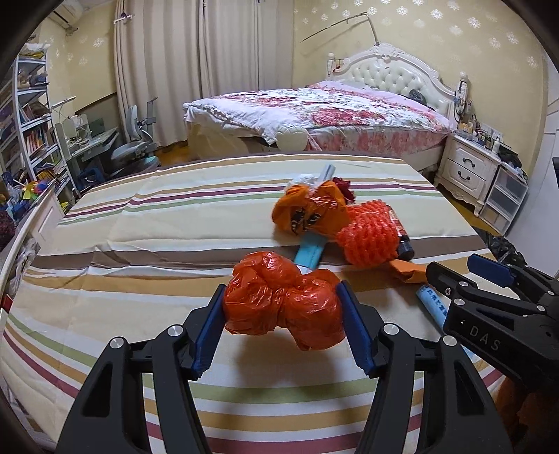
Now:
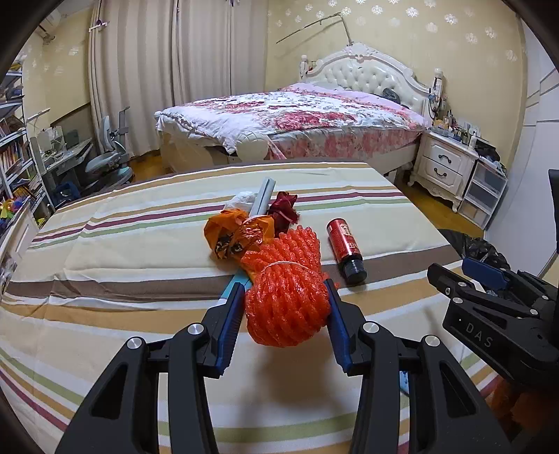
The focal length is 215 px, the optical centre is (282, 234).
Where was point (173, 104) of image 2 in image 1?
[201, 96]
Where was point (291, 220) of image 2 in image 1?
[351, 201]
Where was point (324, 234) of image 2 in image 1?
hidden
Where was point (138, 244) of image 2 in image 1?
[194, 217]
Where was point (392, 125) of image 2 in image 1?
[419, 126]
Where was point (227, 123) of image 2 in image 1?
[266, 115]
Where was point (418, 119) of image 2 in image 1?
[444, 122]
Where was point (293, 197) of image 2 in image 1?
[347, 183]
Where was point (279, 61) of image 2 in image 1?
[306, 58]
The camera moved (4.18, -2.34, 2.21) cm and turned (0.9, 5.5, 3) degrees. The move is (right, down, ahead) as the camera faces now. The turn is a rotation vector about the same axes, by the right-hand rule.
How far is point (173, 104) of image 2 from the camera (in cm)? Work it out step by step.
Same point in image 1: (201, 96)
Lens distortion: too large to triangulate
Estimated depth ≈ 205.2 cm
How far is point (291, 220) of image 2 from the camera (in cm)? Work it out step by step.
Same point in image 1: (351, 201)
Lens distortion: small
Without the rotation = (351, 201) rotated by (-0.9, -5.5, -3) degrees = (327, 202)
Parallax in x = 327 − 291 = 36 px
Pixels from centre = 327 − 282 = 45 px
Depth = (focal length × move right − pixels from centre × move ahead) ÷ parallax = (215 × 4.18 − 45 × 2.21) ÷ 36 = (898.7 − 99.45) ÷ 36 = 799.25 ÷ 36 = 22.2 cm
